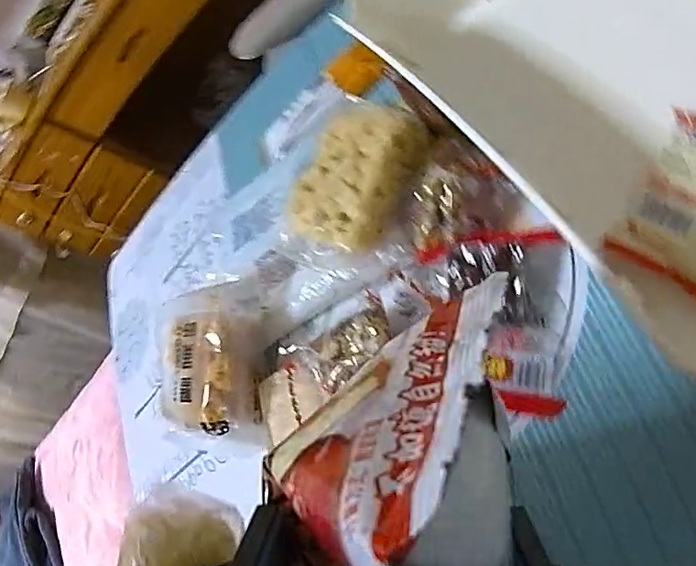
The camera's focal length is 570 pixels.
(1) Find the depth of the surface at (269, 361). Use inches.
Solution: 14.7 inches
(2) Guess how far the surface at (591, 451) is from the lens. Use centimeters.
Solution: 22.4 centimeters
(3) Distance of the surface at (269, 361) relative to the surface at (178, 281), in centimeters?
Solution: 17.7 centimeters
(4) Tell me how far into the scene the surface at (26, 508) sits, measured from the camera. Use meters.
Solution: 0.891 meters
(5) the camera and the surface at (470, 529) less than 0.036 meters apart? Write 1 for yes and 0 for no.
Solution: 0
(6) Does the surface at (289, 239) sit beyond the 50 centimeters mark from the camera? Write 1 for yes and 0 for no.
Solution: 0
